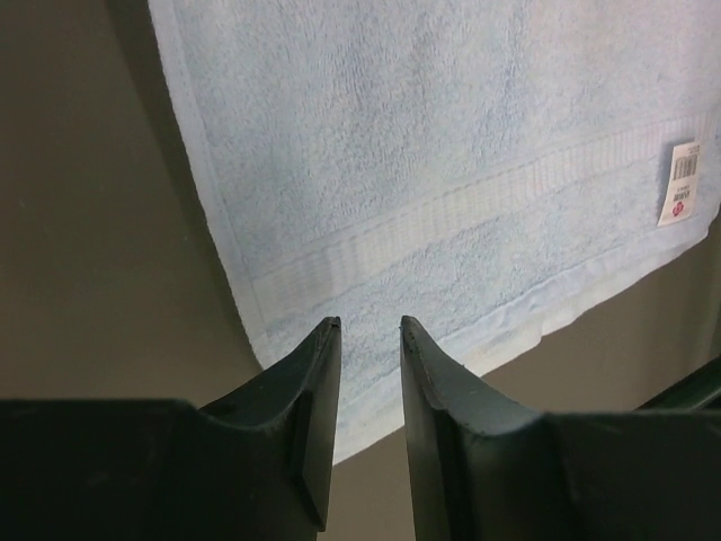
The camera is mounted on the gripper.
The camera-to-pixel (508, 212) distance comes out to 21 cm.
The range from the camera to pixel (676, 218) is 29 cm.
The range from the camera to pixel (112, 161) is 13 cm.
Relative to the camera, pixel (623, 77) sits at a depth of 23 cm.
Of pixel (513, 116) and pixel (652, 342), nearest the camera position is pixel (513, 116).
